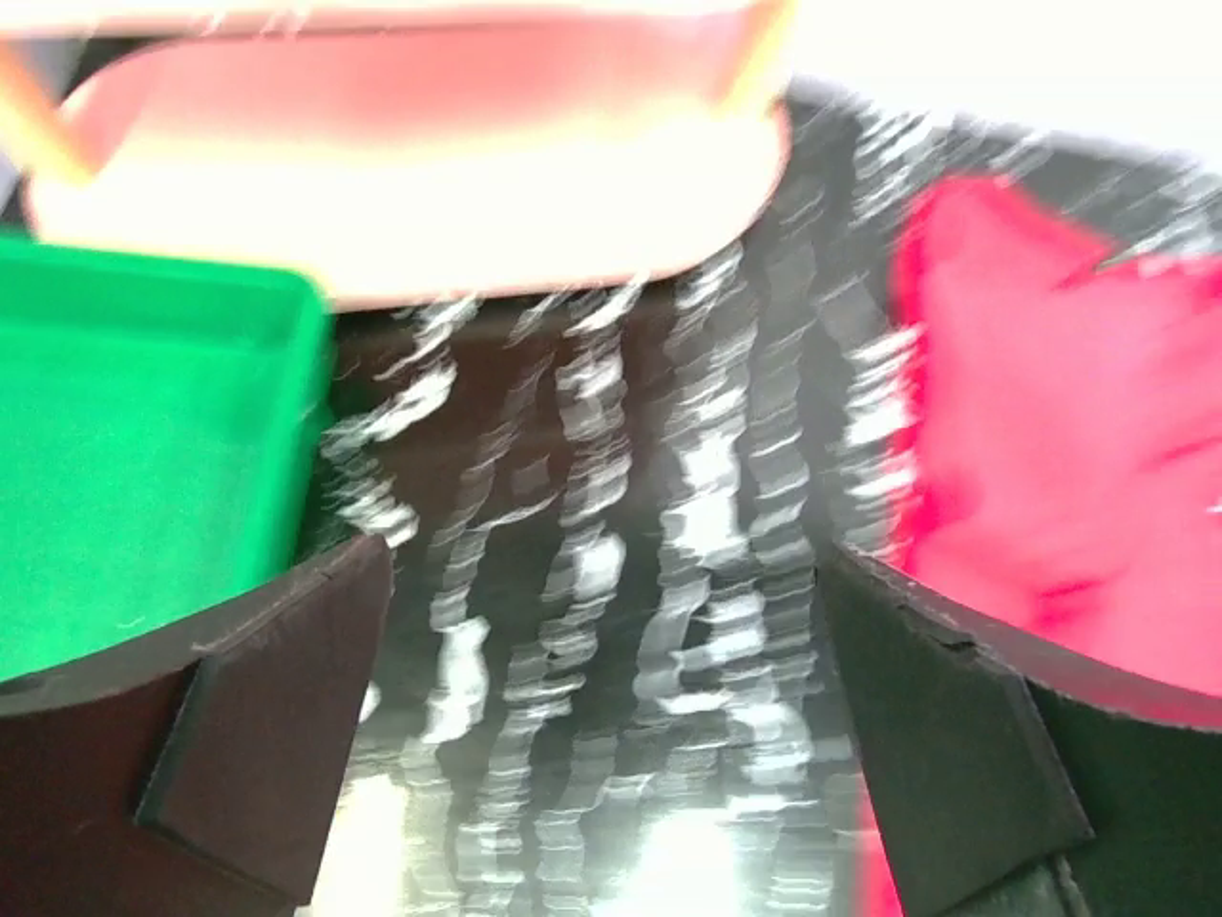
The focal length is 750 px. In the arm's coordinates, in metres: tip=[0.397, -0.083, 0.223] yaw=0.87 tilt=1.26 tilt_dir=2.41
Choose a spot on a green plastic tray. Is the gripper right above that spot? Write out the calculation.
Green plastic tray: pixel (163, 383)
Spot straight below the gripper: (553, 680)
Gap right in the picture ≈ -0.199 m
Gap up in the picture ≈ 0.135 m
Picture right, in the arm's axes = (cos(yaw), sin(yaw)) = (cos(0.87), sin(0.87)) = (0.645, 0.764)
Picture up, in the arm's axes = (-sin(yaw), cos(yaw)) = (-0.764, 0.645)
Move = gap right * picture right + gap up * picture up = -0.199 * (0.645, 0.764) + 0.135 * (-0.764, 0.645) = (-0.231, -0.065) m
Goal = tip + move = (0.397, -0.083) + (-0.231, -0.065) = (0.166, -0.148) m
Distance to move = sqrt((-0.231)^2 + (-0.065)^2) = 0.240 m
Lined up (within 0.02 m)? 0.240 >= 0.02, so no
